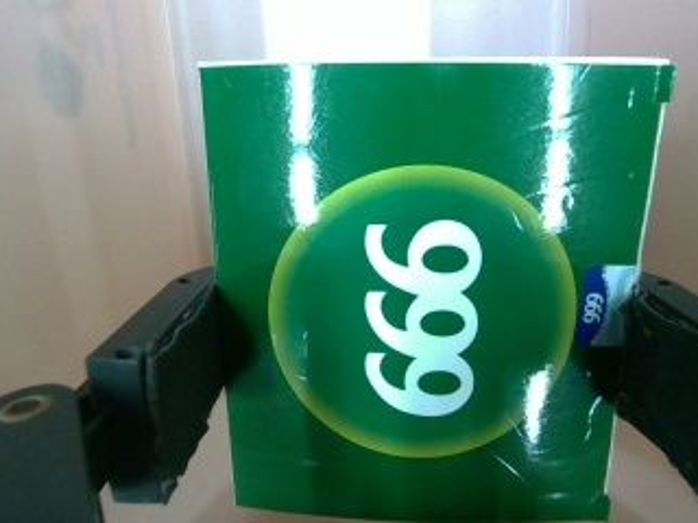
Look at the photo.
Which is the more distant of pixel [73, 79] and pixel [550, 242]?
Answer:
Pixel [73, 79].
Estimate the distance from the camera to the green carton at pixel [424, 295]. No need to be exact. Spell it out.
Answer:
Seven centimetres.
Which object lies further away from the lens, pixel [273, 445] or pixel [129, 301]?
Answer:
Pixel [129, 301].
